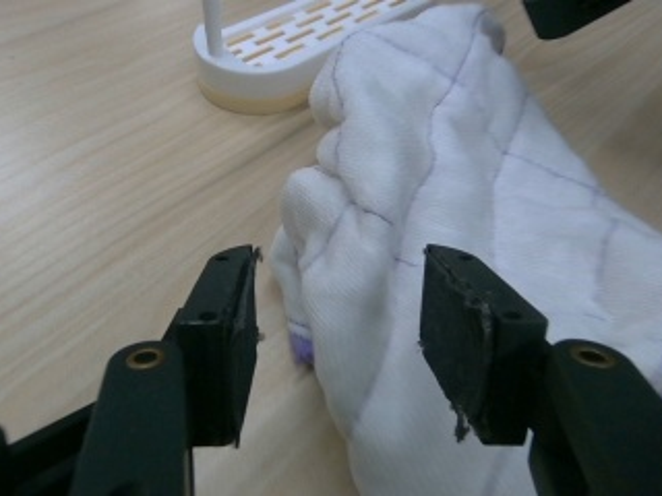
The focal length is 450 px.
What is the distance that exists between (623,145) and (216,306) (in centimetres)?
24.4

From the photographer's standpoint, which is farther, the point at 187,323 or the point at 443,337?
the point at 443,337

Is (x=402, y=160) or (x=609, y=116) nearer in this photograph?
(x=402, y=160)

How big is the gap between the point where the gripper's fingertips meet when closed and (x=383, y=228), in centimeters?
3.0

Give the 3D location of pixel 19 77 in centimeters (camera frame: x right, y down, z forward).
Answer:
(-17.2, -9.4, 23.6)

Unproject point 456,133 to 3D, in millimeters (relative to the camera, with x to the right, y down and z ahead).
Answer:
(47, -43, 171)

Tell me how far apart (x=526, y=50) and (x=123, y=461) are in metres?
0.315

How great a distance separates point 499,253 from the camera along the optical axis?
0.176 m

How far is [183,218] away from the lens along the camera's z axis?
0.617 feet

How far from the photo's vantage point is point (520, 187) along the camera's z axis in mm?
194

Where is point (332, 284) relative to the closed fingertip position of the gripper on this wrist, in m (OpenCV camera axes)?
(-0.003, 0.003, 0.015)

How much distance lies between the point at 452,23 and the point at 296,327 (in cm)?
14.1

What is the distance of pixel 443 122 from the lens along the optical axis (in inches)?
6.63

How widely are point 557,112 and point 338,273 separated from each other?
189mm

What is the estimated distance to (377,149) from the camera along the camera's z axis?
0.481 feet

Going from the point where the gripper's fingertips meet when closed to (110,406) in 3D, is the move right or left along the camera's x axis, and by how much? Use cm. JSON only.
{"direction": "left", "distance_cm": 3.2}

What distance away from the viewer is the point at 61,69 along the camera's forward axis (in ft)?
0.798

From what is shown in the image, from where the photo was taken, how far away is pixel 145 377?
63 mm

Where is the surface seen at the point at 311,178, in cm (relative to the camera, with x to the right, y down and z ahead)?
(-0.7, -2.2, 14.5)

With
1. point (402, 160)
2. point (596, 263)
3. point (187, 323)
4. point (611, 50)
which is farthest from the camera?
point (611, 50)

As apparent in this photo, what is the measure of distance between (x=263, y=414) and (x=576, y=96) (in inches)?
9.59

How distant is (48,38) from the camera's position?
26.0 centimetres

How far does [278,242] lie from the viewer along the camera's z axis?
0.550ft

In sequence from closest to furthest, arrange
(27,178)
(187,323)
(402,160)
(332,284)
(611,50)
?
(187,323) < (332,284) < (402,160) < (27,178) < (611,50)

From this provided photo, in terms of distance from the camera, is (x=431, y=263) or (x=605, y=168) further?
(x=605, y=168)

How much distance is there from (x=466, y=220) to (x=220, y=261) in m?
0.101

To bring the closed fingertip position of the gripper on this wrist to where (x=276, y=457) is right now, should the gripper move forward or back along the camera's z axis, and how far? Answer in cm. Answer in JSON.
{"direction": "forward", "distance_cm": 2.2}
